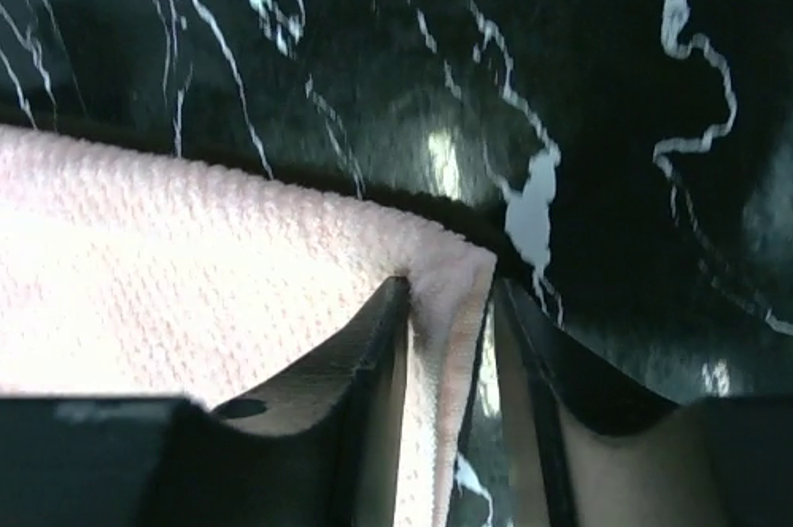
Question: Looking at the image, does the towel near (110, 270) sit to the right of the end effector?
Answer: no

